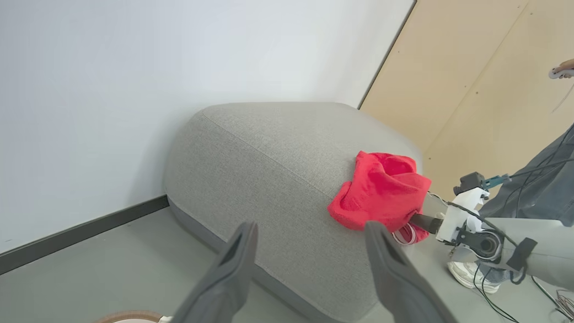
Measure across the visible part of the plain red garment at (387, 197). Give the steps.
True span ≈ 13.1 cm
Edge pixels: (353, 178), (414, 213)
Apparent span = √((414 − 353)² + (213 − 178)²) = 70 px
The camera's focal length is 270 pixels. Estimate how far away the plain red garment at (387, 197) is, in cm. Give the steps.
Depth = focal length × true span ÷ apparent span = 270 × 13.1 ÷ 70 = 50.5 cm
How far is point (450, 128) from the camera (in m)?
1.73
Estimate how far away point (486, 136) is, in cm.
166.0
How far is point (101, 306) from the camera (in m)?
0.46
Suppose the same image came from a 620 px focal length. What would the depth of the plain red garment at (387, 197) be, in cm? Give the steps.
Depth = focal length × true span ÷ apparent span = 620 × 13.1 ÷ 70 = 116.0 cm
